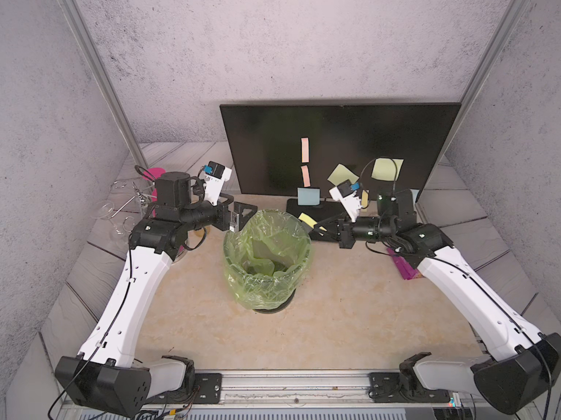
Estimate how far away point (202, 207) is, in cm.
59.9
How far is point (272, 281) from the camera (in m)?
0.665
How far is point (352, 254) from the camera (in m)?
1.030
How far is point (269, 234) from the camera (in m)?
0.828
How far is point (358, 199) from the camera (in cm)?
62.2
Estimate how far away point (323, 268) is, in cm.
99.0
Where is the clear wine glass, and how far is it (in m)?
(105, 209), 0.803 m
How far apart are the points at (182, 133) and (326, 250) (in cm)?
70.3
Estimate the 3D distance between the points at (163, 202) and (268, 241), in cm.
38.4
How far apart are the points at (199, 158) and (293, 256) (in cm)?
58.6
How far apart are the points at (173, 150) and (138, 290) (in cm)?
79.2
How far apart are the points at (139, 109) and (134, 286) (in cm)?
75.9
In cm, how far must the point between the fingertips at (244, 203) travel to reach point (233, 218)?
9.7
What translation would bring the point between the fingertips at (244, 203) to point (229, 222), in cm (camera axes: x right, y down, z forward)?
-2.7, 4.7, -8.1
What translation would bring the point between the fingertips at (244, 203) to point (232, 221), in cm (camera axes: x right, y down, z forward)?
-1.9, 4.4, -8.4
